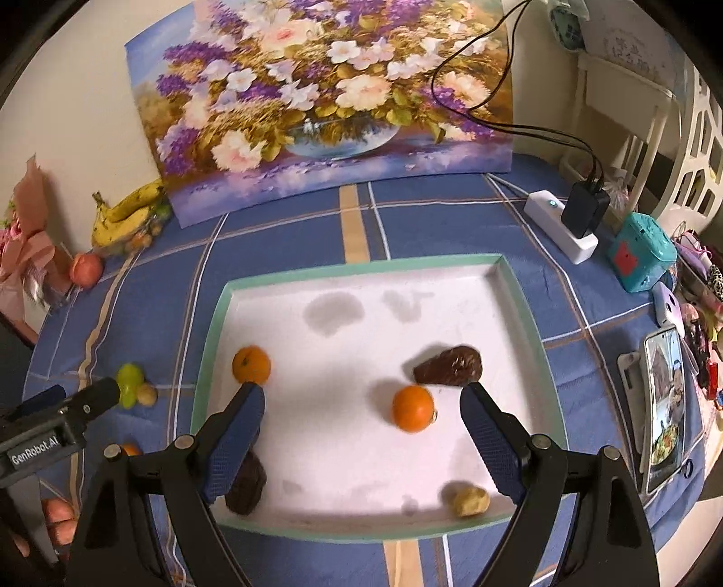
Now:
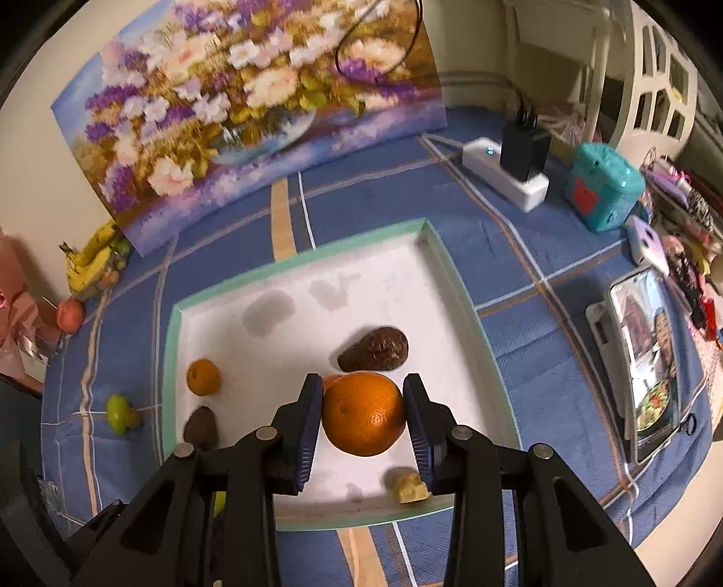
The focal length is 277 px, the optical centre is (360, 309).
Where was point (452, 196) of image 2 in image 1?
[516, 238]
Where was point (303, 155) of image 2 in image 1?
[377, 167]
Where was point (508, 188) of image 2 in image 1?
[564, 240]
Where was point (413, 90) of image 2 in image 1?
[490, 131]
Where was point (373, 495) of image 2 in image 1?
[429, 507]
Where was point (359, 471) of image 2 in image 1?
[417, 482]
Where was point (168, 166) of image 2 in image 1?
[238, 140]
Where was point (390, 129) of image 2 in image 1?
[461, 162]
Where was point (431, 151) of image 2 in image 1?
[497, 192]
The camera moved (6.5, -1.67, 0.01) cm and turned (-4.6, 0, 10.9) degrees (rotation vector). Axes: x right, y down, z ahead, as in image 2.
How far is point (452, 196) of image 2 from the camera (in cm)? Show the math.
Same point in image 1: (516, 238)
Lens distortion: too large to triangulate
Depth ~ 28.4 cm
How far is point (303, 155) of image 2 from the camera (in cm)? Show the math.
Same point in image 1: (377, 167)
Lens distortion: too large to triangulate
Depth ~ 35.4 cm
